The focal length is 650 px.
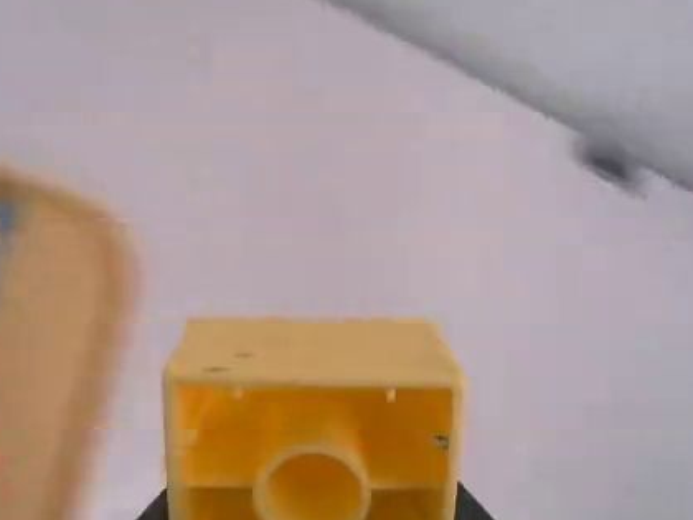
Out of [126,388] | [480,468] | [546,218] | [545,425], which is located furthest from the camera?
[546,218]

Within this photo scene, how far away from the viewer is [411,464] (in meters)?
0.069

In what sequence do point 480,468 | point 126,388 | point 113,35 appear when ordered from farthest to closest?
point 480,468
point 113,35
point 126,388

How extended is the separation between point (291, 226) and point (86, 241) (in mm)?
103

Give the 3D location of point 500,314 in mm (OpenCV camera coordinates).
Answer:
(92, 33, 392)

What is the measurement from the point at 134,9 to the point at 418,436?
1.007 ft

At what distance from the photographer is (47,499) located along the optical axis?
231mm

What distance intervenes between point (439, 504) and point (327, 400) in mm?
16

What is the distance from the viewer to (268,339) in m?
0.082

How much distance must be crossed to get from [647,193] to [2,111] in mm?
458

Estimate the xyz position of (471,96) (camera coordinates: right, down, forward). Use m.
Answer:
(0.082, -0.109, 0.437)

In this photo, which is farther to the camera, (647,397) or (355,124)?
(647,397)

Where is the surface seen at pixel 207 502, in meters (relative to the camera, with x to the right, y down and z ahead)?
(-0.015, 0.027, 0.069)

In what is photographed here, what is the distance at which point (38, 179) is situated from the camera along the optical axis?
26.5 cm

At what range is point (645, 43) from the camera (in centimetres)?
43.4

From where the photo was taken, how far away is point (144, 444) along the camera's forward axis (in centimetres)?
25.8

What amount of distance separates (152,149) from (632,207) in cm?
36.9

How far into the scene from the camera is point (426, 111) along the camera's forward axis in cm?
40.9

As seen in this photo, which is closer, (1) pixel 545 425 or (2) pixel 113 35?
(2) pixel 113 35

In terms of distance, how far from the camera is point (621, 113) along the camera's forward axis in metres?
0.497

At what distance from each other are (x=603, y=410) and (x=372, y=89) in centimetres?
24.8

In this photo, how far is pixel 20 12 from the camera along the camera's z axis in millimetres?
283

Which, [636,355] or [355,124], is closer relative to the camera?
[355,124]
